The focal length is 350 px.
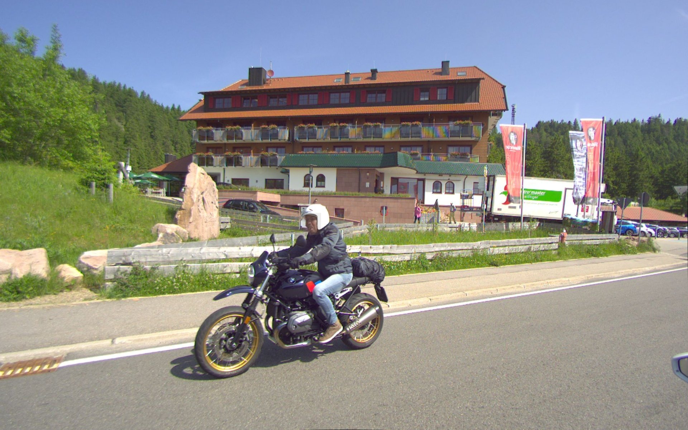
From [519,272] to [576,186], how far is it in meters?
13.4

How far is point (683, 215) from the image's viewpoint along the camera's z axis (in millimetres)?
77278

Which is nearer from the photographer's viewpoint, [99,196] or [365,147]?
[99,196]

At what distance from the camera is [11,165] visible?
11981mm

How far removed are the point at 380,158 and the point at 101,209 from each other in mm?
24360

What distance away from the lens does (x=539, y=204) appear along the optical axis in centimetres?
2407

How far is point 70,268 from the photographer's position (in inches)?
256

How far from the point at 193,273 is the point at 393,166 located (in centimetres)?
2736

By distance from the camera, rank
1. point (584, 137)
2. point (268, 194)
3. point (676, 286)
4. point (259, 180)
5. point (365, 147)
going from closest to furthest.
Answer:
1. point (676, 286)
2. point (584, 137)
3. point (268, 194)
4. point (365, 147)
5. point (259, 180)

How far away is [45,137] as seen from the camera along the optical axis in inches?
565

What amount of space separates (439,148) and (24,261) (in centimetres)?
3550

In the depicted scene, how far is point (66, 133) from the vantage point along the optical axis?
14.4 m

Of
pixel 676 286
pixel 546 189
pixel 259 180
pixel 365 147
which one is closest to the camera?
pixel 676 286

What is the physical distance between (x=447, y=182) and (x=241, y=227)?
102 feet

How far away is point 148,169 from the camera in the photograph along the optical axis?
50.1 metres

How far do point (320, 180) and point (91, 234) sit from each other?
26226 millimetres

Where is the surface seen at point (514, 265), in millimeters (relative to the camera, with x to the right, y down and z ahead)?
(4948, 1369, 10431)

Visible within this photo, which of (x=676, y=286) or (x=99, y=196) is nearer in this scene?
(x=676, y=286)

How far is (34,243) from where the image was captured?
22.0ft

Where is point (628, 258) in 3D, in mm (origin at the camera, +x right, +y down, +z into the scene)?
(10549, 1490, 13209)

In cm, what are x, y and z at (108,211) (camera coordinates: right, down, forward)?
(-676, -16, 999)

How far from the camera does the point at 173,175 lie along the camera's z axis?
1876 inches

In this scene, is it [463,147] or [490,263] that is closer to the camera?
[490,263]
